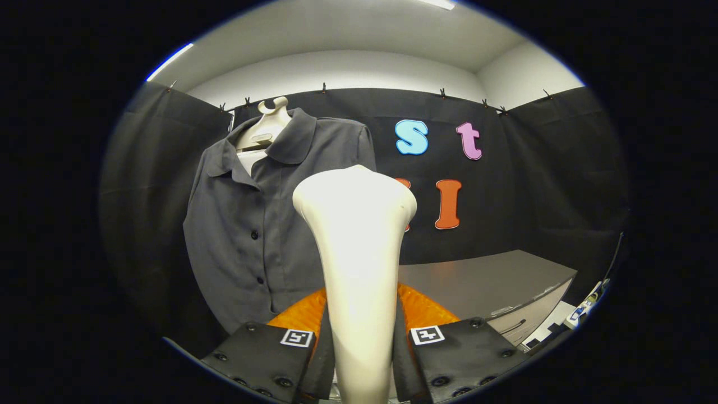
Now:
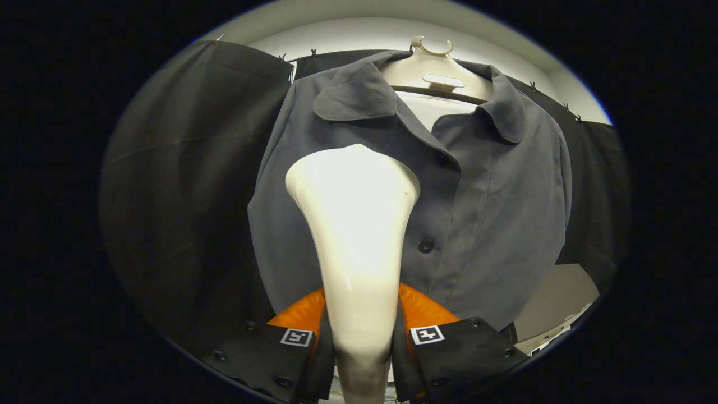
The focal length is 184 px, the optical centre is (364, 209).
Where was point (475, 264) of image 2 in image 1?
[288, 246]
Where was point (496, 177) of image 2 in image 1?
[285, 188]
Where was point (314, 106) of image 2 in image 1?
[207, 169]
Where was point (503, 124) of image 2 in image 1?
[282, 155]
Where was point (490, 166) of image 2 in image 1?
[281, 183]
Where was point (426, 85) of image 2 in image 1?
[256, 143]
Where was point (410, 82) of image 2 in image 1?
[250, 143]
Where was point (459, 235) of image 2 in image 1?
[269, 227]
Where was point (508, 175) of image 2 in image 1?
[294, 185]
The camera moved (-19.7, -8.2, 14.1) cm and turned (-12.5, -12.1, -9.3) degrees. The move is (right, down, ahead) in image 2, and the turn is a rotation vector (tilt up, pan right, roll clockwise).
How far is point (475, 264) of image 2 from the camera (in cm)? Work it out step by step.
Match in image 1: (288, 246)
Lens distortion: too large to triangulate
Depth by eye ≈ 17.4 cm
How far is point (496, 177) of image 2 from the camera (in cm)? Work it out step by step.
Match in image 1: (285, 188)
Lens distortion: too large to triangulate
Depth by eye ≈ 15.3 cm
